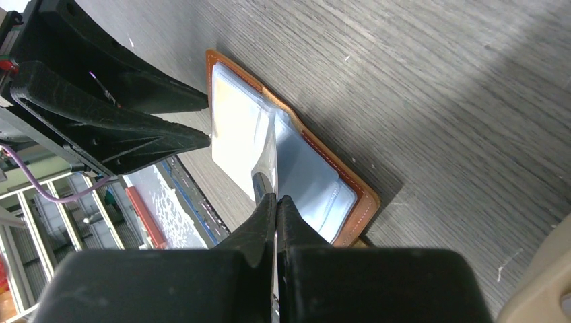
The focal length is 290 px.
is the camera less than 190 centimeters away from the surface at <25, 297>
No
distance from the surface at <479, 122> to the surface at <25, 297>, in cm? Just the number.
432.8
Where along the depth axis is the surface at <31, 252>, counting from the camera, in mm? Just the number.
3333
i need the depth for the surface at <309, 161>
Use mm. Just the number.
161
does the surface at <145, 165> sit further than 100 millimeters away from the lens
Yes
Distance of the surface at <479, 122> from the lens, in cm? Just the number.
10.0
